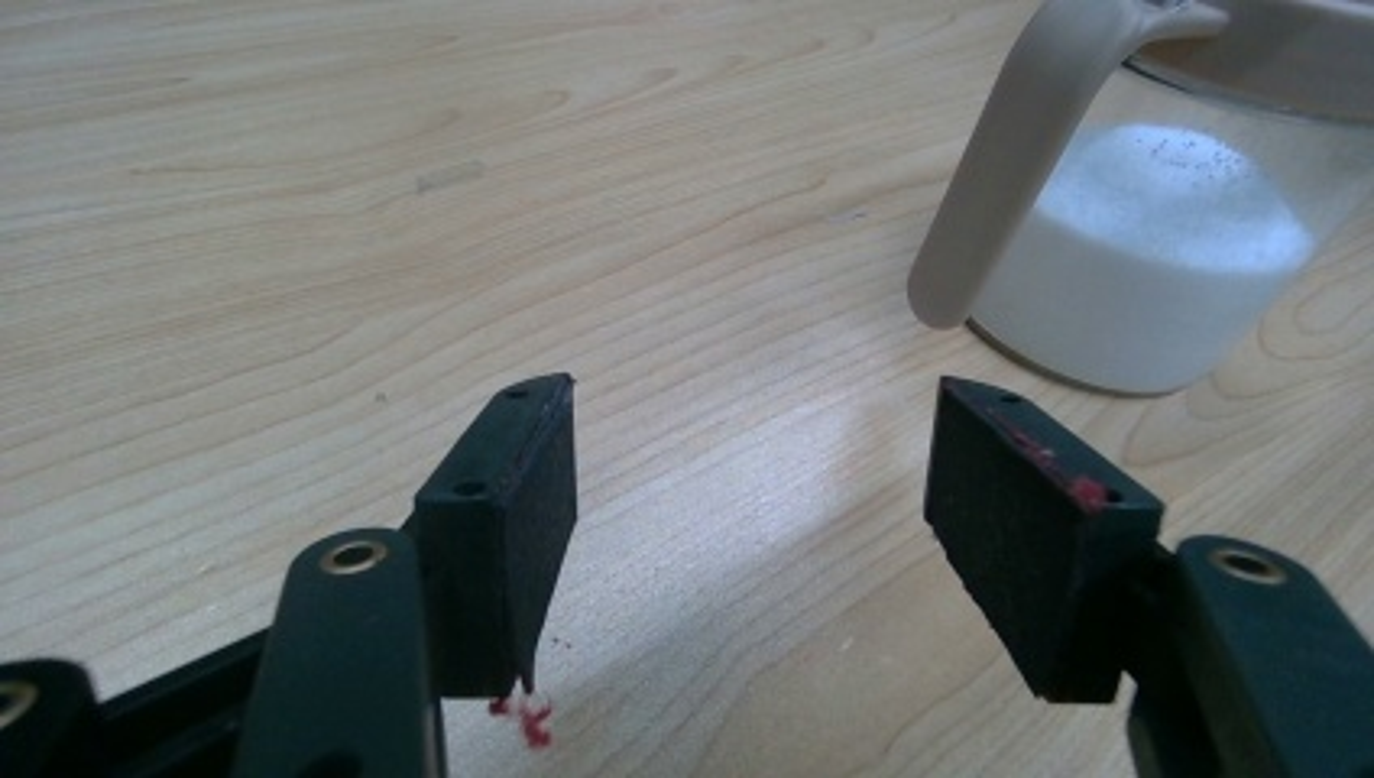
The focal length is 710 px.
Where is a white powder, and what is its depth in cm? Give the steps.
Position in the image: (1161, 247)
Endpoints: (1080, 382), (1223, 143)
Span in pixels = √((1223 - 1080)² + (382 - 143)²) = 279 px
Physical span ≈ 6.3 cm
Depth = focal length × physical span / span in pixels = 710 × 6.3 / 279 = 16.0 cm
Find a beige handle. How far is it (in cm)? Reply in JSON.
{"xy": [1080, 37], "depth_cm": 11.8}
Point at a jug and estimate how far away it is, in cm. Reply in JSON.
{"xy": [1164, 170], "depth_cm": 14.3}
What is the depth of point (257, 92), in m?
0.243
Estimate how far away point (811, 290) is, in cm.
19.9
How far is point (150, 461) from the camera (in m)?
0.140
